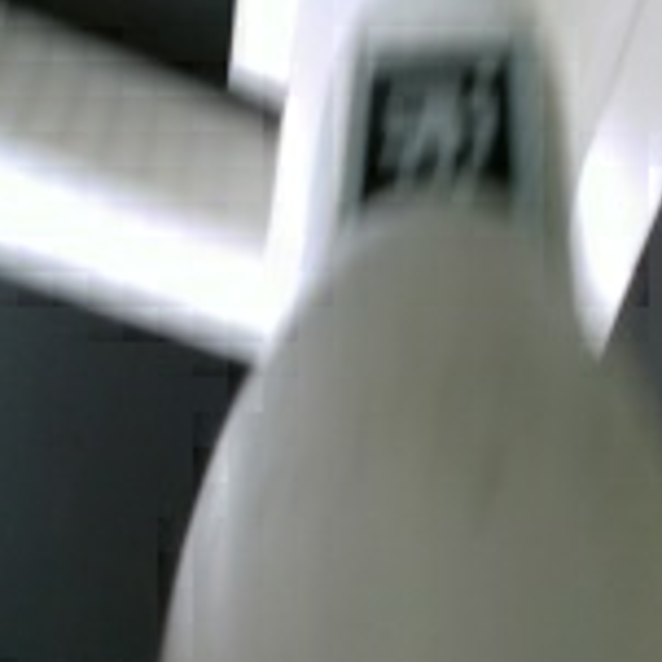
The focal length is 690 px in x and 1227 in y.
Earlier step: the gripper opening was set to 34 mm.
Can you tell how far the point at column 427, row 458 is from the camera? The depth is 2.8in.
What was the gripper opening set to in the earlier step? 34 mm
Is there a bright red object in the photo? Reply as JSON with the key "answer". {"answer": "no"}
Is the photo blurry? Yes, the whole photo is blurry.
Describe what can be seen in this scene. A large, smooth grey rounded shape fills the lower middle and right, narrowing towards the top, where there is a dark square patch with pale markings. Behind it are bright white and pale grey surfaces, with dark areas at the left and right. Everything is blurred, so it's hard to say exactly what the objects are.
